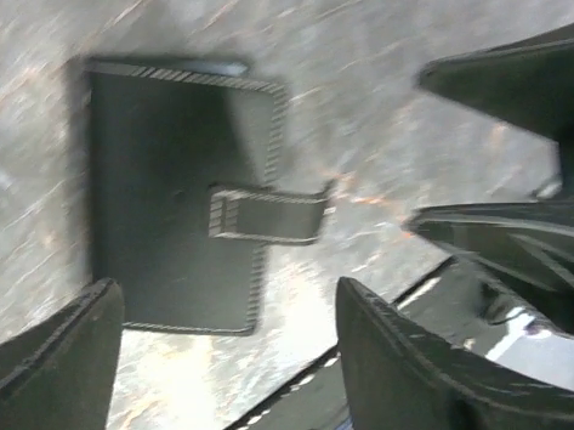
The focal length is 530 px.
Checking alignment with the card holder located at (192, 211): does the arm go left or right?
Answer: Left
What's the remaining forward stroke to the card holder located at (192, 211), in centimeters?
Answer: Approx. 5.6 cm
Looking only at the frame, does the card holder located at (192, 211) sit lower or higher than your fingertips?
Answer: Higher
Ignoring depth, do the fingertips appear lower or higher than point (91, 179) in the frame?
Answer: Lower
